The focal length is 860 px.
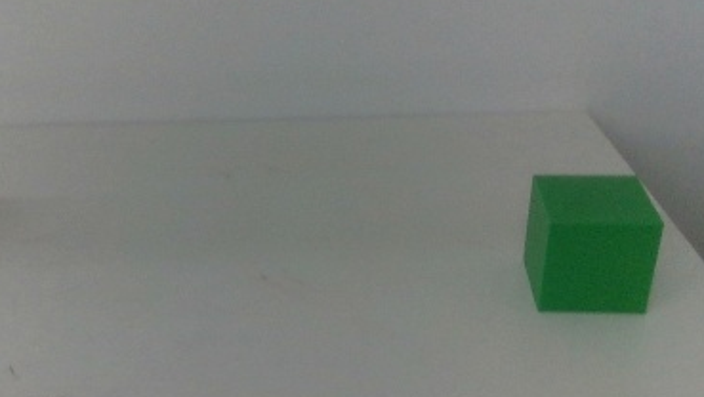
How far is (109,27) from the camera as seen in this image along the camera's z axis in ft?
1.976

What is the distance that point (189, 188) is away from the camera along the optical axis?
0.552m

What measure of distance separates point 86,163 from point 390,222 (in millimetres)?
225

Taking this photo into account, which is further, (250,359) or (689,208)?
(689,208)

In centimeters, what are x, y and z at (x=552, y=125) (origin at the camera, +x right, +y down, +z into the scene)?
(14.4, -5.3, 64.2)

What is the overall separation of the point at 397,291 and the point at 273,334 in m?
0.072

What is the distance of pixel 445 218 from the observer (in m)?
0.513

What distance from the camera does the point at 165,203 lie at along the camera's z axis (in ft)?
1.744

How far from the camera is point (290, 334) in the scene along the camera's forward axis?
40.7 centimetres

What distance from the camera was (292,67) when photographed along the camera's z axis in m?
0.624

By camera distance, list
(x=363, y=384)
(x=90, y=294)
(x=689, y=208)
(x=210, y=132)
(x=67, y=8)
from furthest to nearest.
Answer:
(x=689, y=208)
(x=210, y=132)
(x=67, y=8)
(x=90, y=294)
(x=363, y=384)

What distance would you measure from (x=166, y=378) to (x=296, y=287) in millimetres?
93

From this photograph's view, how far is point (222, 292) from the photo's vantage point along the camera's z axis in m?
0.440

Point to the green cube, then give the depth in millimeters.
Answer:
(592, 245), 408 millimeters

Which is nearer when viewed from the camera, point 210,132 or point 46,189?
point 46,189

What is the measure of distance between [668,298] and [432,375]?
0.136 m

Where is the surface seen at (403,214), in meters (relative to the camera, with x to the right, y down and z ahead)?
(0.031, 0.010, 0.518)

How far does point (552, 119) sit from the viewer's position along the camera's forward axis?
65.3cm
